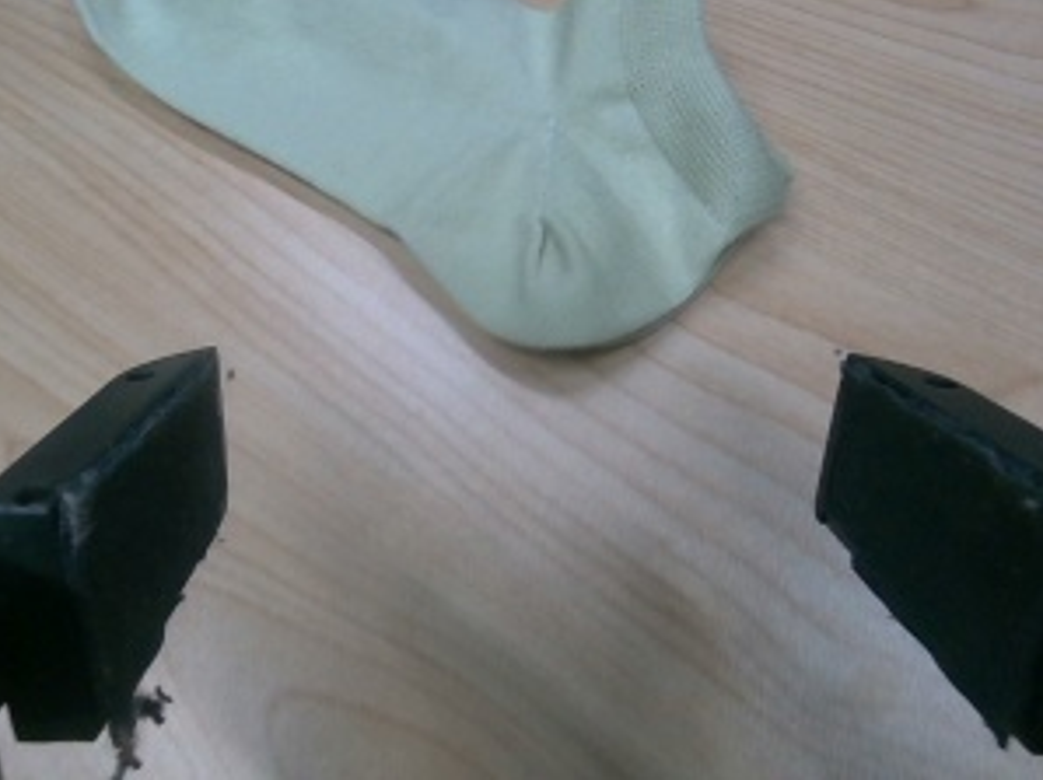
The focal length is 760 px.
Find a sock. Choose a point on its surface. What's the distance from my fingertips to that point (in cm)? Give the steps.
Where the fingertips would meet: pixel (506, 404), depth ≈ 11.2 cm
Sock: pixel (537, 138), depth ≈ 17.3 cm
Forward = object depth − fingertip depth = 17.3 − 11.2 = 6.1 cm
Right of the fingertips ≈ 1.2 cm
Down from the fingertips ≈ -5.7 cm
Total distance = √(forward² + right² + down²) = √(6.1² + 1.2² + (-5.7)²) = 8.4 cm
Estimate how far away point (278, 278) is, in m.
0.166
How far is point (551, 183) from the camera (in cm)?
16.5
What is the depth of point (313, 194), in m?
0.178
